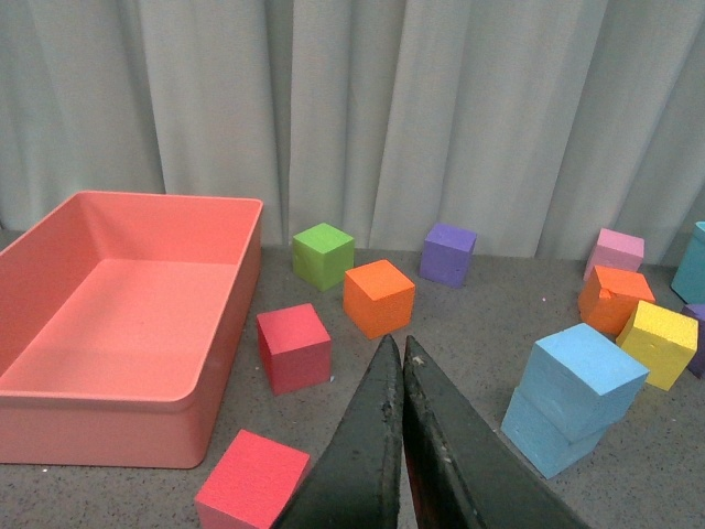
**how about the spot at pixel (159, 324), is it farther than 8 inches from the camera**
yes

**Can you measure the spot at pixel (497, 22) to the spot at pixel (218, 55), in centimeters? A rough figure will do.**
34

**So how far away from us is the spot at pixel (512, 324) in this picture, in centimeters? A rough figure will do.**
57

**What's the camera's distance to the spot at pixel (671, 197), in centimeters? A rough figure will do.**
65

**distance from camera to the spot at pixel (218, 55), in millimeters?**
542

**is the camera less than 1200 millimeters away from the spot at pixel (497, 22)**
yes

